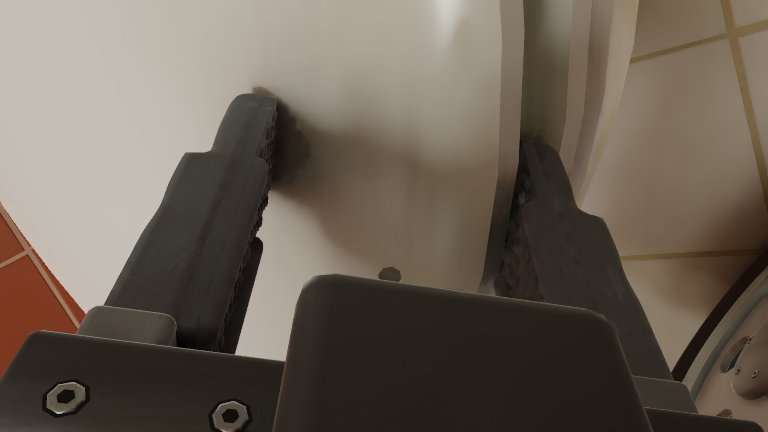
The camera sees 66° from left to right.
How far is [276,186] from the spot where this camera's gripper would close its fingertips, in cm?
3.2

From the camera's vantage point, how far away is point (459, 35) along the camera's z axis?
116 millimetres

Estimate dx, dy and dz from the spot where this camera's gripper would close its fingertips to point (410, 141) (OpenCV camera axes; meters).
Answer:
(0.004, -0.002, -0.027)

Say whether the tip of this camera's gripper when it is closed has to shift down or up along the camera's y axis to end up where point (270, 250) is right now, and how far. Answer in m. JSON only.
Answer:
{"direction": "down", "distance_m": 0.024}

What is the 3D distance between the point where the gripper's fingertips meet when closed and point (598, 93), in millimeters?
63

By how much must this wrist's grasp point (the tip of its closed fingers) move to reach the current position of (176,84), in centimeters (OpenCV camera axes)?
(-6.1, -2.4, 1.2)

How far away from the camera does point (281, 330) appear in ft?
0.628

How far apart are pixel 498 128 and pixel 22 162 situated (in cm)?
23.2

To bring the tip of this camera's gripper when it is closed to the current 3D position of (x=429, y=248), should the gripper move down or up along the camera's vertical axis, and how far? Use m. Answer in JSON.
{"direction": "down", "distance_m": 0.022}

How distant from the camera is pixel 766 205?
1.749ft

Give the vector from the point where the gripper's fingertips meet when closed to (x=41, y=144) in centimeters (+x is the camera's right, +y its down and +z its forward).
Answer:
(-14.2, -1.5, 8.7)

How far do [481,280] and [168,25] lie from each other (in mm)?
107

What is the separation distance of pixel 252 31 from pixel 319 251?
0.059 meters

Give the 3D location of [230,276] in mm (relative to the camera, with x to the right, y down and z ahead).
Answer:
(-25, 10, 99)

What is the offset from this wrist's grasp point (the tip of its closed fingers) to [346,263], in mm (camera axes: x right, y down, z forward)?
(-12, 27, 2)

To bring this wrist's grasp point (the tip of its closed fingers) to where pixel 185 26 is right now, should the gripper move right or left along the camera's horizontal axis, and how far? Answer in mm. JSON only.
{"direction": "left", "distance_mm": 54}

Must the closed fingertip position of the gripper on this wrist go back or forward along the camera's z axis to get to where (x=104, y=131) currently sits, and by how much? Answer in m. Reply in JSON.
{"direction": "forward", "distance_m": 0.049}

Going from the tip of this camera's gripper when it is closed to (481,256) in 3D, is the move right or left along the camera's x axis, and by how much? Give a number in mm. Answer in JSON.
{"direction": "right", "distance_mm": 21}

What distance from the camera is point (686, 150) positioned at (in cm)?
54.9

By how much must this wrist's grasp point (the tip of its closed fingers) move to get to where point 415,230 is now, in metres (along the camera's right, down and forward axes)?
(0.006, 0.017, -0.017)
